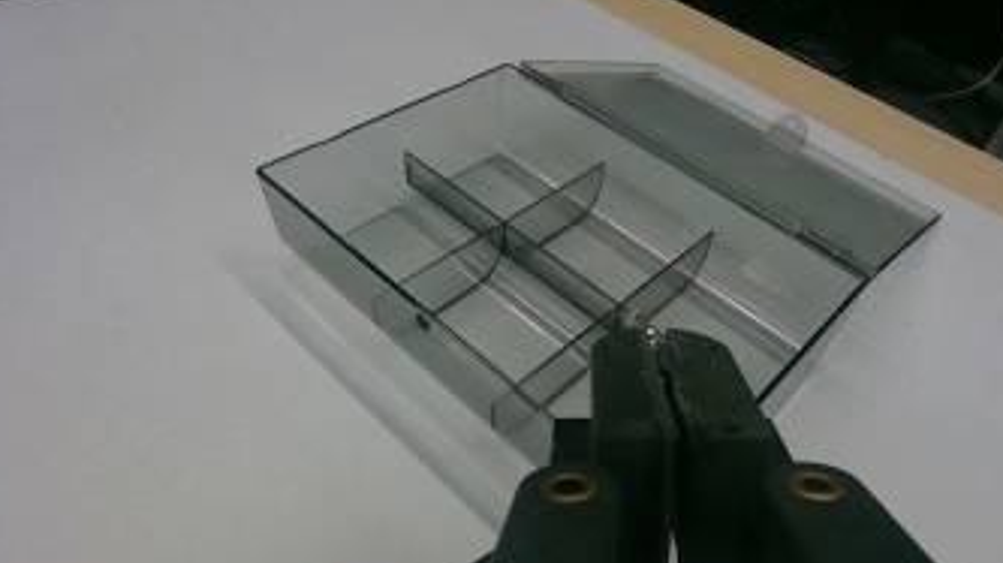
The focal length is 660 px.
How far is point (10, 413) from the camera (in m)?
0.21
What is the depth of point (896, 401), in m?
0.25
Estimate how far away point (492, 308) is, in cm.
25.6
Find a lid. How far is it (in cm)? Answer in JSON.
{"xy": [844, 212], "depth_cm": 32.6}
